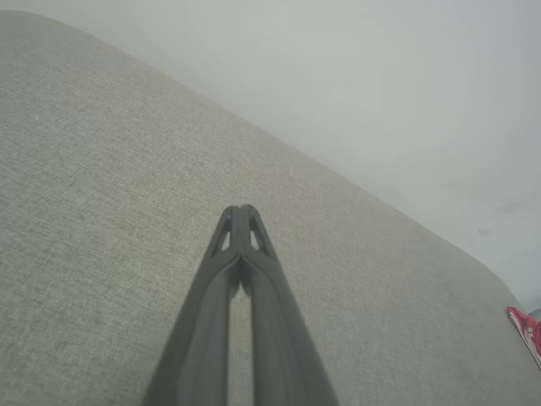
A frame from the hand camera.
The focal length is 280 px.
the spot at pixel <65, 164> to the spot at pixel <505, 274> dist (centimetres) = 119.0
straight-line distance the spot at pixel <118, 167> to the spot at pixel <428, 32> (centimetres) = 60.2
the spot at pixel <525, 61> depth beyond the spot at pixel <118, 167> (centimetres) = 31.8
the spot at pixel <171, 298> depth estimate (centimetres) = 18.4
